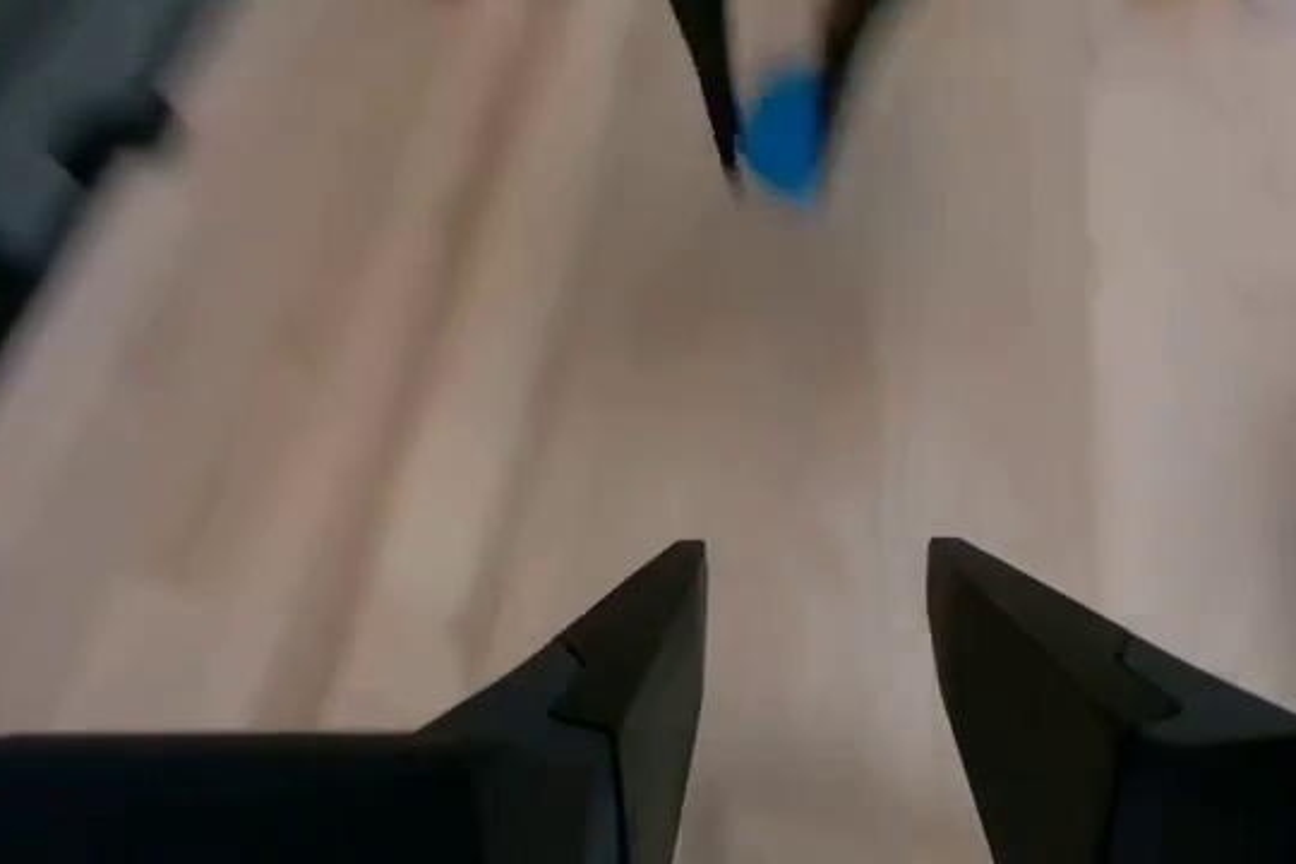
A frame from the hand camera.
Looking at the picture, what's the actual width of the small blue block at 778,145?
The physical width of the small blue block at 778,145 comes out to 2.3 cm.
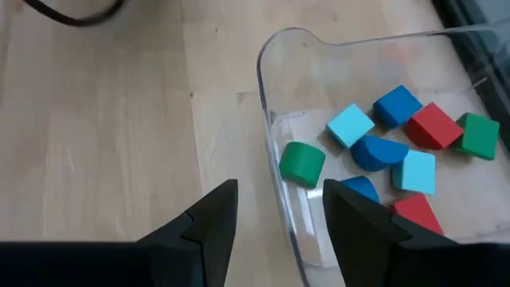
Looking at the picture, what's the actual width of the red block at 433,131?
The physical width of the red block at 433,131 comes out to 3.8 cm.
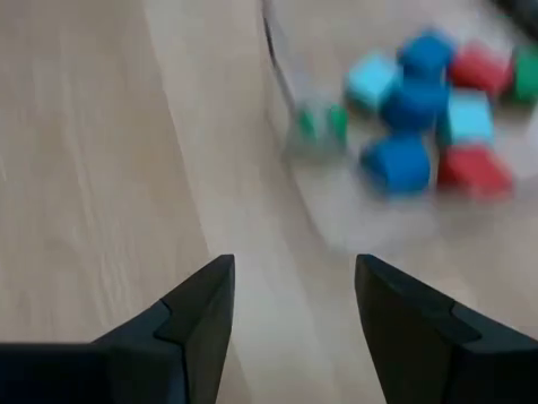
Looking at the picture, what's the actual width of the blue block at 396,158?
The physical width of the blue block at 396,158 comes out to 4.1 cm.
